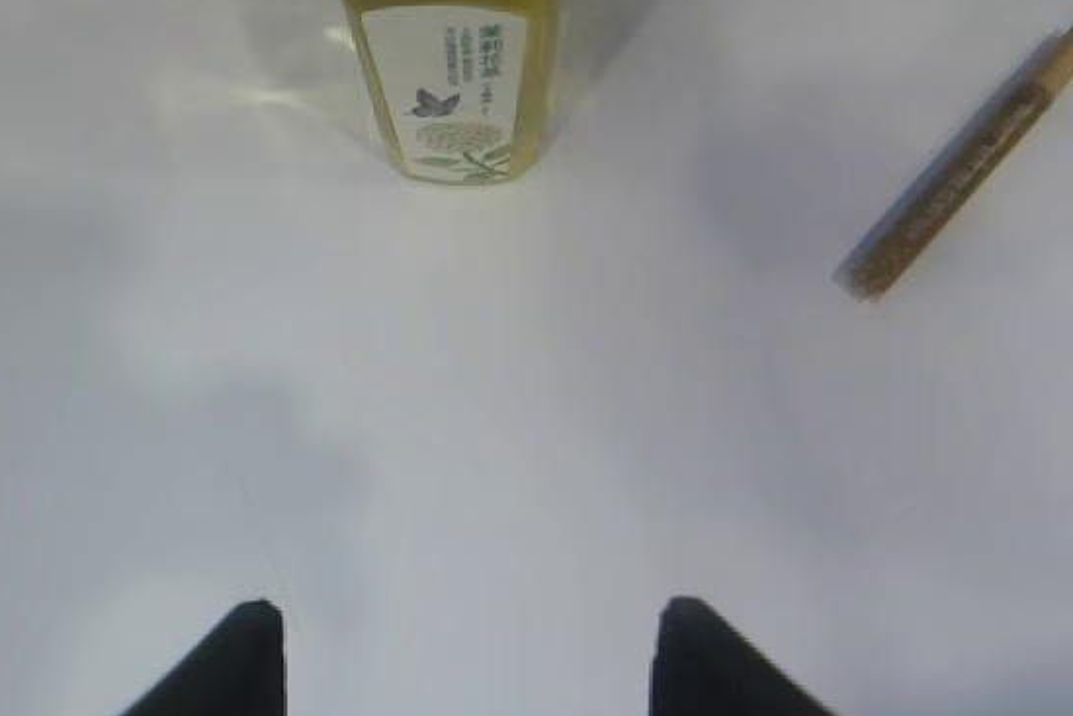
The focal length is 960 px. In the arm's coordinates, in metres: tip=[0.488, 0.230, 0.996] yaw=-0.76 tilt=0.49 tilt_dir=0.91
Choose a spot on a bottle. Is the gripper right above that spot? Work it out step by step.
Bottle: pixel (454, 47)
Spot straight below the gripper: (488, 576)
Offset right in the picture: about -0.010 m
Offset up in the picture: about 0.145 m
Picture right, in the arm's axes = (cos(yaw), sin(yaw)) = (cos(-0.76), sin(-0.76)) = (0.725, -0.689)
Picture up, in the arm's axes = (-sin(yaw), cos(yaw)) = (0.689, 0.725)
Move = offset right * picture right + offset up * picture up = -0.010 * (0.725, -0.689) + 0.145 * (0.689, 0.725) = (0.093, 0.112) m
Goal = tip + move = (0.488, 0.230) + (0.093, 0.112) = (0.581, 0.342) m
Distance to move = sqrt(0.093^2 + 0.112^2) = 0.146 m
Lined up (within 0.02 m)? 0.146 >= 0.02, so no
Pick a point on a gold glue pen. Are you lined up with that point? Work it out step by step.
Gold glue pen: pixel (901, 239)
Spot straight below the gripper: (488, 576)
Offset right in the picture: about 0.147 m
Offset up in the picture: about 0.123 m
Picture right, in the arm's axes = (cos(yaw), sin(yaw)) = (cos(-0.76), sin(-0.76)) = (0.725, -0.689)
Picture up, in the arm's axes = (-sin(yaw), cos(yaw)) = (0.689, 0.725)
Move = offset right * picture right + offset up * picture up = 0.147 * (0.725, -0.689) + 0.123 * (0.689, 0.725) = (0.191, -0.012) m
Goal = tip + move = (0.488, 0.230) + (0.191, -0.012) = (0.679, 0.218) m
Distance to move = sqrt(0.191^2 + (-0.012)^2) = 0.191 m
Lined up (within 0.02 m)? 0.191 >= 0.02, so no
